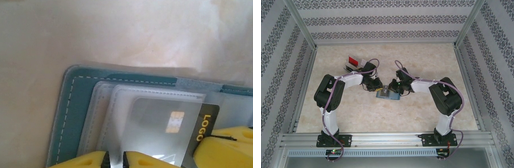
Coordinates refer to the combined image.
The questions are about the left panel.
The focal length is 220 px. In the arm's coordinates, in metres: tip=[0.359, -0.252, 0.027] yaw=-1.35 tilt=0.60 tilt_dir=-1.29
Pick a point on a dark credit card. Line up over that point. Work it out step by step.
Dark credit card: at (206, 122)
Spot straight below the gripper: (111, 157)
Error right in the image ≈ 0.057 m
Error up in the image ≈ 0.001 m
Image right, in the arm's axes = (cos(yaw), sin(yaw)) = (cos(-1.35), sin(-1.35)) = (0.219, -0.976)
Image up, in the arm's axes = (-sin(yaw), cos(yaw)) = (0.976, 0.219)
Move = error right × image right + error up × image up = 0.057 × (0.219, -0.976) + 0.001 × (0.976, 0.219) = (0.013, -0.055) m
Goal = tip + move = (0.359, -0.252) + (0.013, -0.055) = (0.372, -0.307) m
Distance to move = √(0.013² + (-0.055)²) = 0.057 m
Already lined up (within 0.02 m)? 0.057 ≥ 0.02, so no
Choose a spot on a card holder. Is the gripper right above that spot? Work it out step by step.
Card holder: at (63, 112)
Spot straight below the gripper: (111, 157)
Error right in the image ≈ -0.016 m
Error up in the image ≈ 0.024 m
Image right, in the arm's axes = (cos(yaw), sin(yaw)) = (cos(-1.35), sin(-1.35)) = (0.219, -0.976)
Image up, in the arm's axes = (-sin(yaw), cos(yaw)) = (0.976, 0.219)
Move = error right × image right + error up × image up = -0.016 × (0.219, -0.976) + 0.024 × (0.976, 0.219) = (0.020, 0.021) m
Goal = tip + move = (0.359, -0.252) + (0.020, 0.021) = (0.379, -0.231) m
Distance to move = √(0.020² + 0.021²) = 0.029 m
Lined up (within 0.02 m)? 0.029 ≥ 0.02, so no
